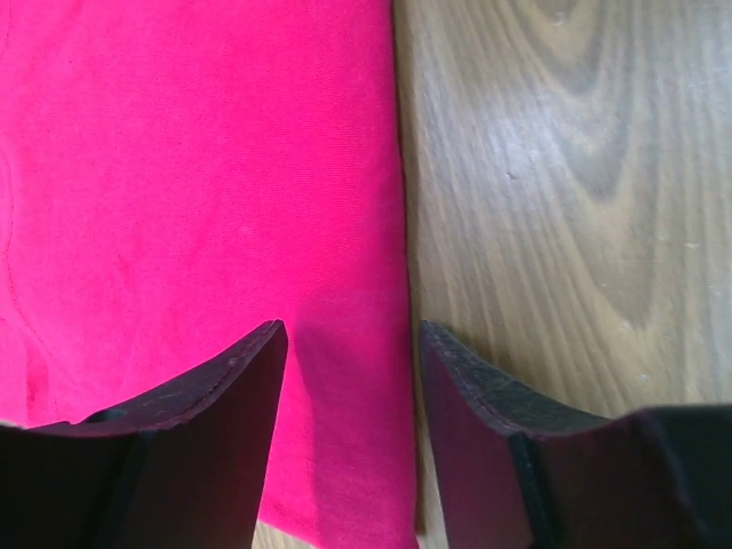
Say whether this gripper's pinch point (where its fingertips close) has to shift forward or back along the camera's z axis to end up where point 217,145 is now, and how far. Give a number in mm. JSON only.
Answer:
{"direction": "forward", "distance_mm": 25}

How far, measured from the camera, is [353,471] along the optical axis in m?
0.159

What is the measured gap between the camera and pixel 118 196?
0.201m

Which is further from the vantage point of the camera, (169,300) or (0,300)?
(0,300)

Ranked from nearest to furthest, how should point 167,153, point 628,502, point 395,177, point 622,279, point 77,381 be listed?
point 628,502 → point 622,279 → point 395,177 → point 167,153 → point 77,381

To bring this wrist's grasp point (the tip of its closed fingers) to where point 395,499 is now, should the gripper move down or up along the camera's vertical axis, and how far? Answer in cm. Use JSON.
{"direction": "down", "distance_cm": 6.0}

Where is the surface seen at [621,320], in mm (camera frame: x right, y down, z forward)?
(70, 11, 124)

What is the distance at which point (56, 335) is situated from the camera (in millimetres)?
219

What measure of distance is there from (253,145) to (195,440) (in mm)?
122

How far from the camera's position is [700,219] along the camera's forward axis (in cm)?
11.2

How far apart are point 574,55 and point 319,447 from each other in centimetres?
15.0

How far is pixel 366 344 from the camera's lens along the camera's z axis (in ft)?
0.500

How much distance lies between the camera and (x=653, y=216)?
11.7cm

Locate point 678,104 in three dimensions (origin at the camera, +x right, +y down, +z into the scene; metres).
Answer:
(0.078, -0.044, 0.111)

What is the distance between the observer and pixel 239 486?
3.82 inches

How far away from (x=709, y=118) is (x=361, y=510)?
0.514 feet

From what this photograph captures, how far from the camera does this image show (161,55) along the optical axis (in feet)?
0.596

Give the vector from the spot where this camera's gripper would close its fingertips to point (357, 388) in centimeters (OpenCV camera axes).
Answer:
(0.2, 2.1, 0.6)

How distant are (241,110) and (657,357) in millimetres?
159

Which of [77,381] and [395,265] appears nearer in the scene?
[395,265]

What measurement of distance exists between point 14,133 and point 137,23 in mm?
99

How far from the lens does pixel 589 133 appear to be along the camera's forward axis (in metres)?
0.122

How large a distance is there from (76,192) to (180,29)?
92mm

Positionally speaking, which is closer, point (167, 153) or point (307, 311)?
point (307, 311)

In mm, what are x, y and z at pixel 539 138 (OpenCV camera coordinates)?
(49, -41, 128)

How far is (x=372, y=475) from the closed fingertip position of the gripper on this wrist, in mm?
52

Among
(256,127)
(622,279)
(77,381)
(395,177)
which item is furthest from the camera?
(77,381)
